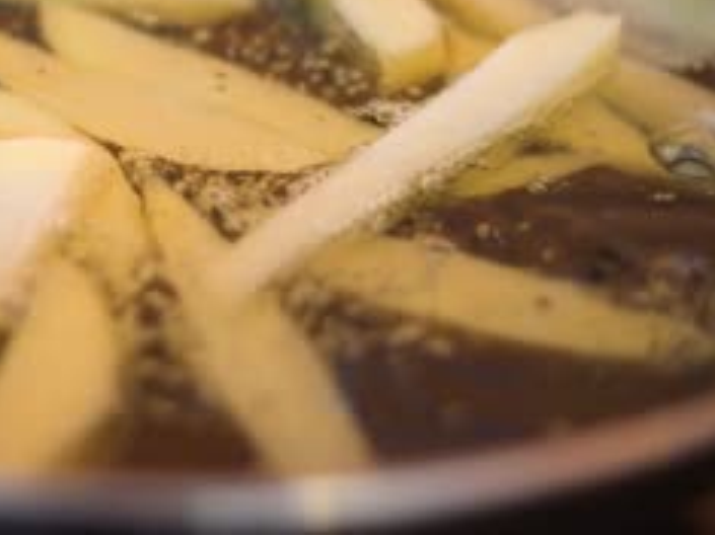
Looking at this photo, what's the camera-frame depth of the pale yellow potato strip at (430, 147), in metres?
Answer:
0.409 metres
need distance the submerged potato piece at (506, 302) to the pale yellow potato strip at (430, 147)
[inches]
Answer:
1.3 inches
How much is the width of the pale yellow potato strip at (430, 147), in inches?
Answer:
0.4 inches
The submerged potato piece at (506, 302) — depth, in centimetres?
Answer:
38.5 centimetres
